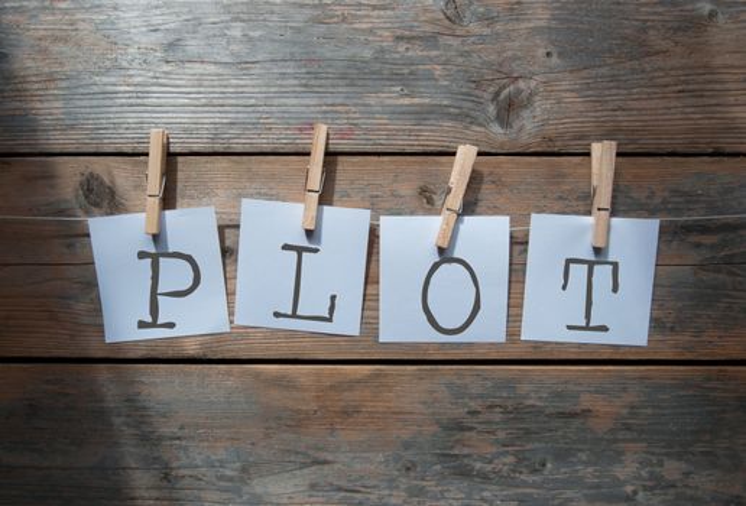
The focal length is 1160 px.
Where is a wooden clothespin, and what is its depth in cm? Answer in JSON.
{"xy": [602, 190], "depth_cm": 77.8}
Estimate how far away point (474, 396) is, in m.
0.79
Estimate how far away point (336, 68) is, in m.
0.79
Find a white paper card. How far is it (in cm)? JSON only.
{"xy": [159, 275], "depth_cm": 78.4}
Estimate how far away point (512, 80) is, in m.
0.79
